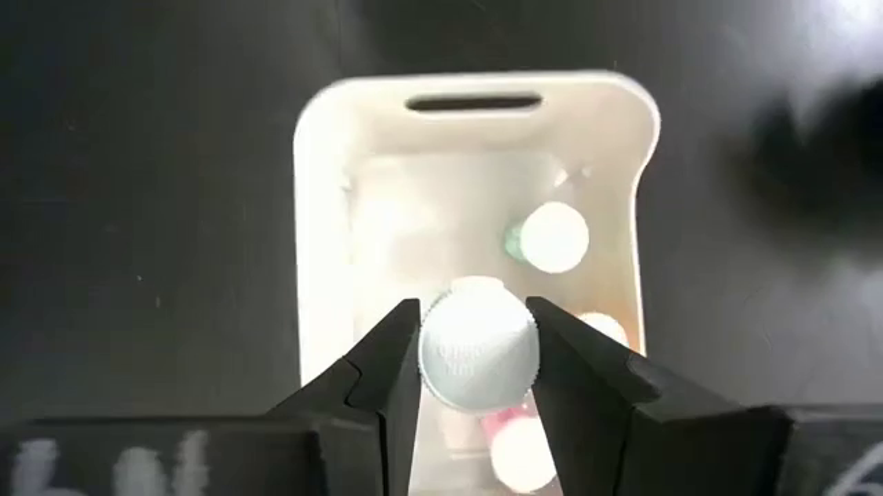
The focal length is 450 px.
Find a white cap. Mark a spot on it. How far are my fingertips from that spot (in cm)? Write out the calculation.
Where the fingertips would meet: pixel (483, 323), depth: about 10.9 cm
White cap: pixel (553, 228), depth: about 17.9 cm
Forward = object depth - fingertip depth = 17.9 - 10.9 = 7.0 cm
Right of the fingertips: about 3.5 cm
Down from the fingertips: about -2.6 cm
Straight-line distance = sqrt(forward^2 + right^2 + down^2) = sqrt(7.0^2 + 3.5^2 + (-2.6)^2) = 8.2 cm
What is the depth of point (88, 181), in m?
0.235
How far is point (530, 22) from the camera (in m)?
0.251
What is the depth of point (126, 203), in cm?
23.5
